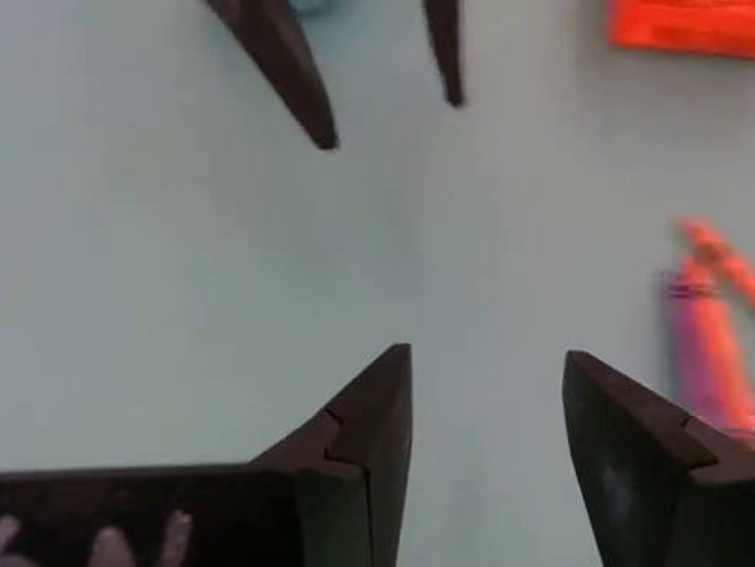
Q: What direction, left or right, puts the gripper in line with the orange crayon at (714,252)?
A: right
Q: Along the gripper's pointing direction, would the orange crayon at (714,252) lie beyond a 0.062 metres advance? Reply YES or NO.
A: YES
